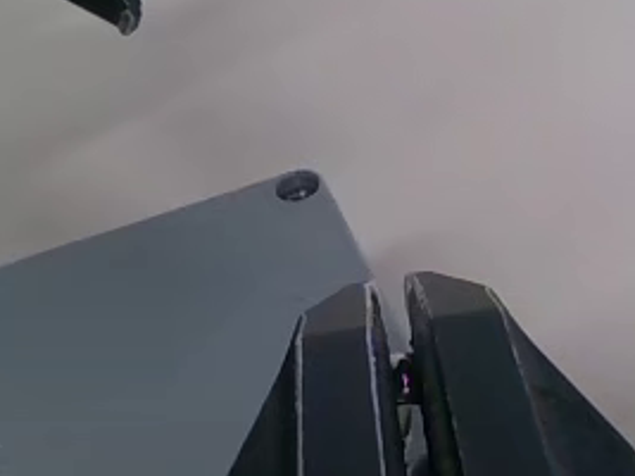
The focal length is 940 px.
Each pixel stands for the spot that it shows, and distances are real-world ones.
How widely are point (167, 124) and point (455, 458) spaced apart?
201 mm

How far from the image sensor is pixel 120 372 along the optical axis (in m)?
0.124

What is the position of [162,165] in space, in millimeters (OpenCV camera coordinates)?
(-40, -19, 244)

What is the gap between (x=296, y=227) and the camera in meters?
0.147

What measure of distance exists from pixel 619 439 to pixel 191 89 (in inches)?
8.50

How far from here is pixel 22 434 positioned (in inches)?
4.69

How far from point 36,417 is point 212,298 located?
0.029 meters

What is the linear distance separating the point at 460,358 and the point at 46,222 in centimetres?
17.4

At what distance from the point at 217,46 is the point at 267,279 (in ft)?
0.545

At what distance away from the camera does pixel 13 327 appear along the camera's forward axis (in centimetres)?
13.7

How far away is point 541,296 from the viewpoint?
0.194 metres

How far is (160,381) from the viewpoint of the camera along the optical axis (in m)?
0.121

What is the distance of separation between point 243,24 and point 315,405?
23.4cm

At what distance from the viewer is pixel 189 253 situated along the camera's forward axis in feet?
0.468

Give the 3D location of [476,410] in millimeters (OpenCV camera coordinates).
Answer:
(12, 13, 72)

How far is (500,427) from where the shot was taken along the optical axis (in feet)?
0.231

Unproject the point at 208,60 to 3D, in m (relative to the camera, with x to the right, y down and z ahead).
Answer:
(-0.032, -0.053, 0.280)

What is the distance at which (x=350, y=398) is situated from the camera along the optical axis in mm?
77
